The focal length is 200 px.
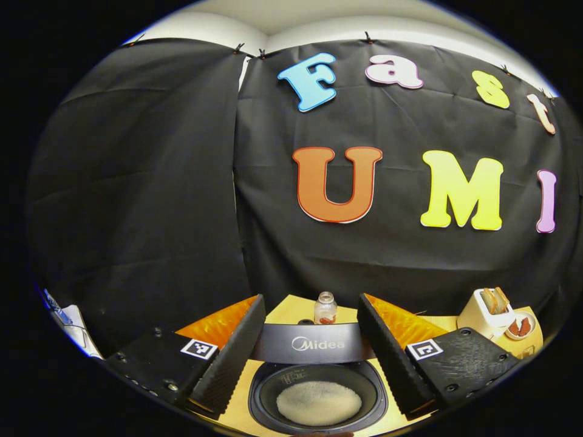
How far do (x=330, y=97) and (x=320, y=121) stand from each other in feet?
0.46

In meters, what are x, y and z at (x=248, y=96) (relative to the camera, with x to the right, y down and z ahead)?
(-0.250, -0.699, 0.789)

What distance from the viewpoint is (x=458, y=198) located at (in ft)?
1.52

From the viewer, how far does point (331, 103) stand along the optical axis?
2.120 ft

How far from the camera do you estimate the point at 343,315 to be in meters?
0.55

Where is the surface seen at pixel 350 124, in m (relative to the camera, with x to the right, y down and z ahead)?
(0.207, -0.403, 0.625)

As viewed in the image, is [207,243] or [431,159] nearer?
[431,159]

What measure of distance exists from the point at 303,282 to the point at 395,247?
1.312 feet

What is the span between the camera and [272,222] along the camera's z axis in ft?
2.59

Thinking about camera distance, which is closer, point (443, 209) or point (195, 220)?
point (443, 209)

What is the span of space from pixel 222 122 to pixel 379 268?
3.053ft

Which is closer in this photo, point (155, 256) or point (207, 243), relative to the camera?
point (155, 256)

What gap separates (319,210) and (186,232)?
523mm

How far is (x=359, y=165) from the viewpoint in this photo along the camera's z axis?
0.62m

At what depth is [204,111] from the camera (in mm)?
653

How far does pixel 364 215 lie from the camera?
0.63 meters

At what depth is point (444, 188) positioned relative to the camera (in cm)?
48.6

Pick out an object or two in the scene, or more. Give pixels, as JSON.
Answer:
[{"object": "toaster", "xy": [483, 313]}, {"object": "small dish", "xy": [520, 328]}, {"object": "raised lid", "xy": [317, 342]}, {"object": "rice cooker", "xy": [262, 388]}]
